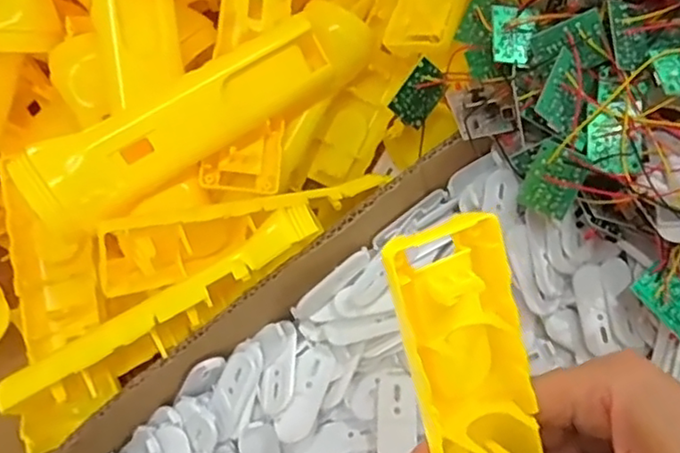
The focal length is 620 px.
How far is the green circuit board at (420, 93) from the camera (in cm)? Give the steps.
Edge pixels: (437, 67), (400, 121)
Physical size ≈ 3.7 cm
Size in the image = √((437 - 400)² + (121 - 67)²) = 65 px
Depth = focal length · physical size / size in the image = 620 · 3.7 / 65 = 35.3 cm
